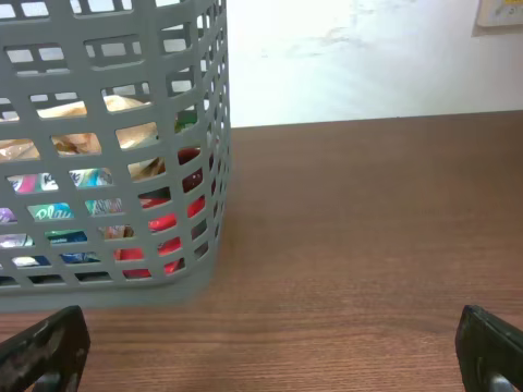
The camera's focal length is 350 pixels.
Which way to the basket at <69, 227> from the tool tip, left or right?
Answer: Left!
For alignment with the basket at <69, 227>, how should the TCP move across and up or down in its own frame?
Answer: 140 mm left; 47 mm down
